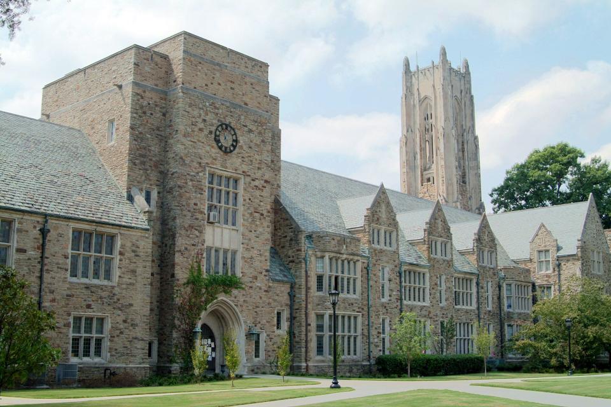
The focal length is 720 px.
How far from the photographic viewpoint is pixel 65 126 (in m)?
34.1

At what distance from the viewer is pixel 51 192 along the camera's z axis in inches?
1098

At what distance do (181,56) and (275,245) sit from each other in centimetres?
1146

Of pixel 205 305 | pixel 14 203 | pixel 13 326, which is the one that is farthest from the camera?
pixel 205 305

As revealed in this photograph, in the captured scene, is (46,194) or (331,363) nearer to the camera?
(46,194)

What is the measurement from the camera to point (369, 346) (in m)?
39.6

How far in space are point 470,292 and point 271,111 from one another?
61.8 feet

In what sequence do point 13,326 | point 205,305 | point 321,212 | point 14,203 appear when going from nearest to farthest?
point 13,326 < point 14,203 < point 205,305 < point 321,212

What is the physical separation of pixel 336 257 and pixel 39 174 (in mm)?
15761

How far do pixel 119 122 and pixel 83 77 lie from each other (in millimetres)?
4646

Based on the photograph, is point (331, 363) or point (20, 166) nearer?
point (20, 166)

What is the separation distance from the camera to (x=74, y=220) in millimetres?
27281

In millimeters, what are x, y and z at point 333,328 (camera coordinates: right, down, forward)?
(1160, 5123, 29375)

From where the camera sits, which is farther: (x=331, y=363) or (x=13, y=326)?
(x=331, y=363)

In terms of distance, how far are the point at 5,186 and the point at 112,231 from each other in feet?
14.3

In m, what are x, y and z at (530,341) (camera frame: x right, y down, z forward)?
(14.77, 9.04, 47.06)

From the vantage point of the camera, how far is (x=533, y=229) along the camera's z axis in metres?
58.4

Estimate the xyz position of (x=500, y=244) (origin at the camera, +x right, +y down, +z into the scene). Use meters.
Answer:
(15.90, 3.35, 58.47)

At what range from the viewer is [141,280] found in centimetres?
2928

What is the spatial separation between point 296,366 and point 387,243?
10068 mm

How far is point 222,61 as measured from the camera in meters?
34.6

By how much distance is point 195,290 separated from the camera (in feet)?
103

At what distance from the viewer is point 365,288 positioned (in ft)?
131
